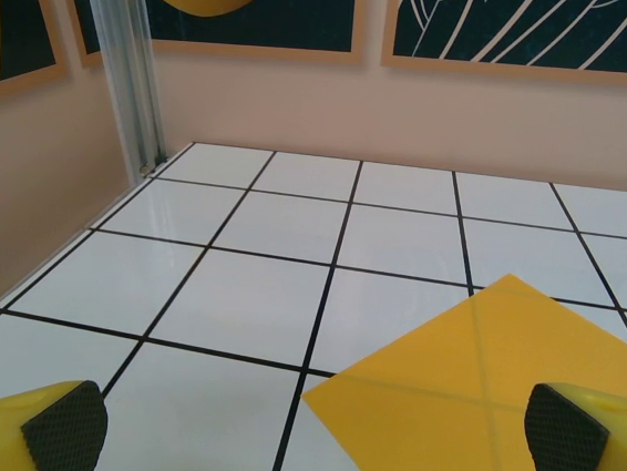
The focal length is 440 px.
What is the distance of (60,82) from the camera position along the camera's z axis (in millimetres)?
386

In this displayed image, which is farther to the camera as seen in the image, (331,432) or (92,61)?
(92,61)

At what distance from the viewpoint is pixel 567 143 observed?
450 millimetres

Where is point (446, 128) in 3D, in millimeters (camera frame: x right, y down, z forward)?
(141, -113, 464)

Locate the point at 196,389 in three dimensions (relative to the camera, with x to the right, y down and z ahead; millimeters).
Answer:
(-63, 83, 233)

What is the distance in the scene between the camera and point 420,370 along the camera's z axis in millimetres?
249

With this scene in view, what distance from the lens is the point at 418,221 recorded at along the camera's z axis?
1.274 feet

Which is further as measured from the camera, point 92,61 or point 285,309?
point 92,61

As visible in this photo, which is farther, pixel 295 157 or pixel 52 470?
pixel 295 157

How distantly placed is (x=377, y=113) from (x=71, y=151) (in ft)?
0.996

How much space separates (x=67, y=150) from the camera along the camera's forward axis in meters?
0.395

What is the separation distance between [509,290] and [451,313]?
5.3 cm

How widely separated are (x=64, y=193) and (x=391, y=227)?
296mm

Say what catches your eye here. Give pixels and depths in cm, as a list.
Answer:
- sheet [489,386]: 24.1 cm

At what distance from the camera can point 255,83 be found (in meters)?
0.475

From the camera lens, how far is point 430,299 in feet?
0.986

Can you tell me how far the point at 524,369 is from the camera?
0.826 ft

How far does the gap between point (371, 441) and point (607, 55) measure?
405 mm
